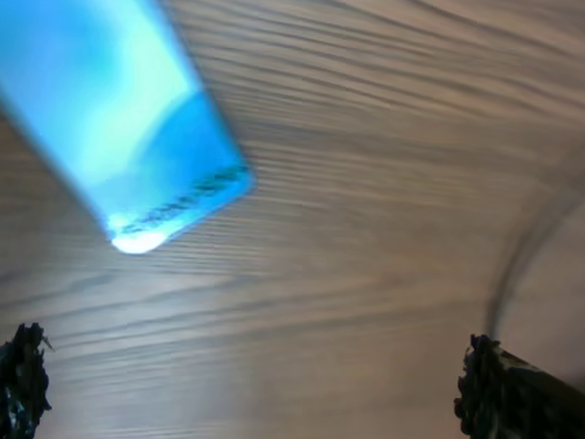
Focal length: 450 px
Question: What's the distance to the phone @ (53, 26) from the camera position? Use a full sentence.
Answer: Relative to the camera, the phone sits at a depth of 17.4cm.

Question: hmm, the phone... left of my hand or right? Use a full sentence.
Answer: The side of the gripper that the phone is on is the left.

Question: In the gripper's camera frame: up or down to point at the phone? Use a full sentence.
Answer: For the jaws to point directly at the phone, the camera frame direction is up.

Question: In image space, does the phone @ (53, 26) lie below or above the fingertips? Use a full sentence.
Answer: In the picture, the phone @ (53, 26) is above the fingertips.

